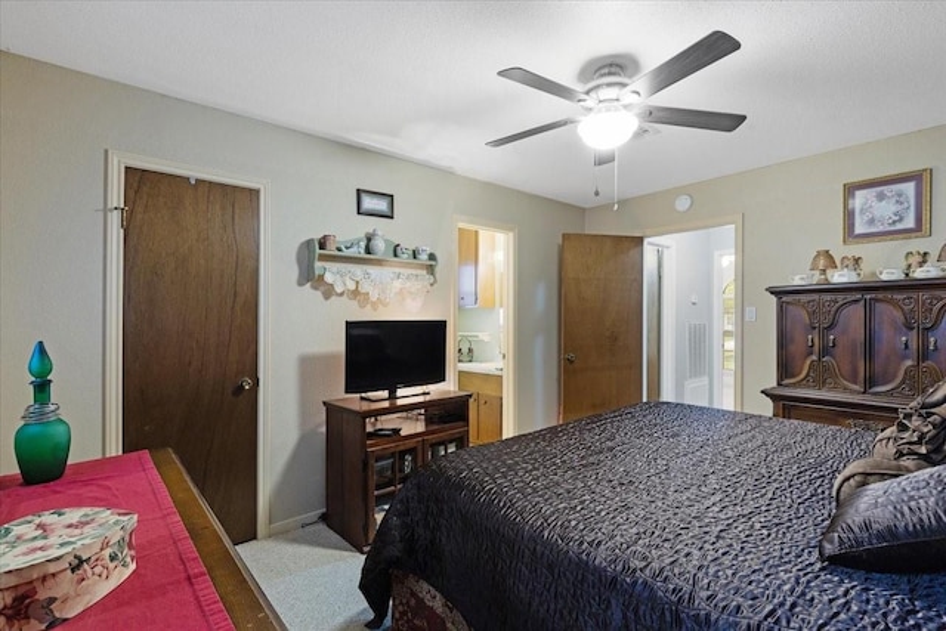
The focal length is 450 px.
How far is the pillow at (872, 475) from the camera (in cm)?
111.7
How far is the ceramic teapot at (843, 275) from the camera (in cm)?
290.2
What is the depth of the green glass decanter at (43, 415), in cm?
122.6
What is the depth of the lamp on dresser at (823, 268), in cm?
302.5
